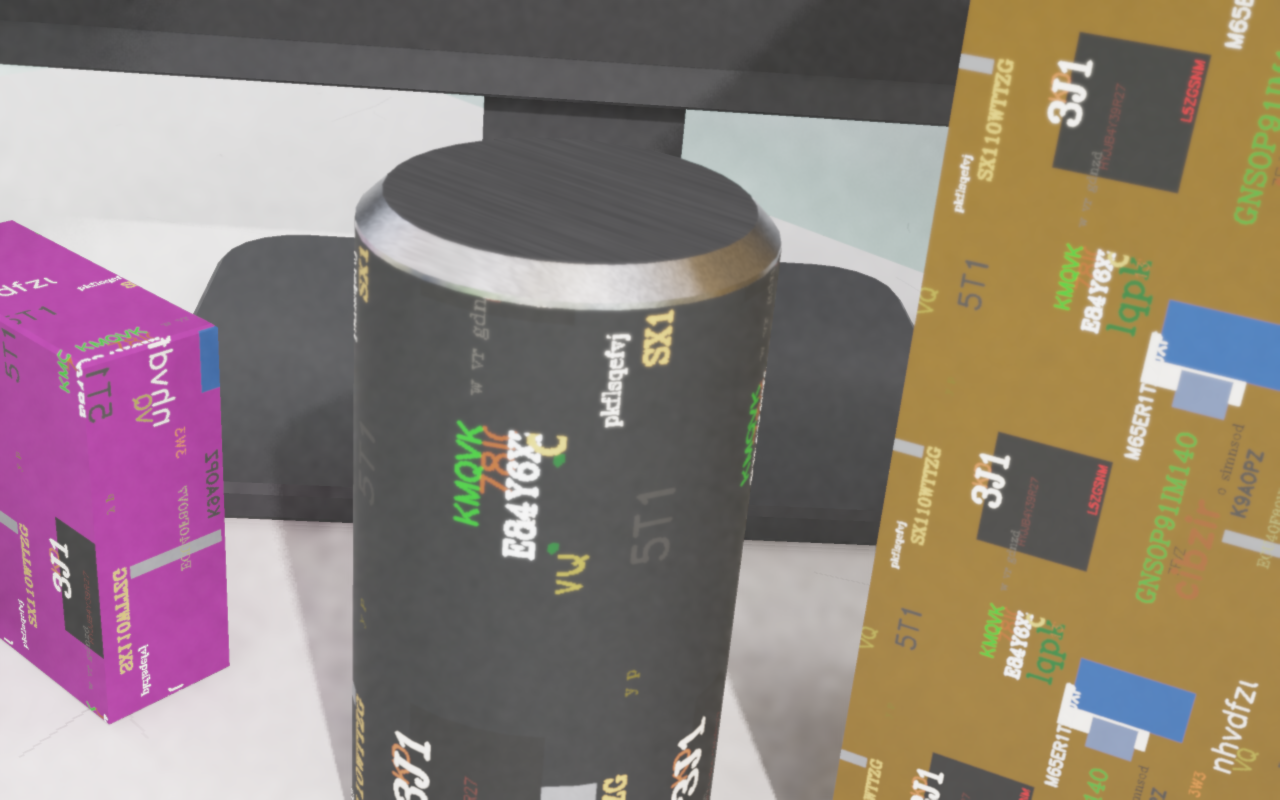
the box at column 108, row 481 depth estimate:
29.3 centimetres
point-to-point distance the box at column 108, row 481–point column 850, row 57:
22.8 centimetres
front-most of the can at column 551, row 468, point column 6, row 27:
the can at column 551, row 468
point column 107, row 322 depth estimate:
29.6 centimetres
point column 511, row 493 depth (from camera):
23.4 centimetres
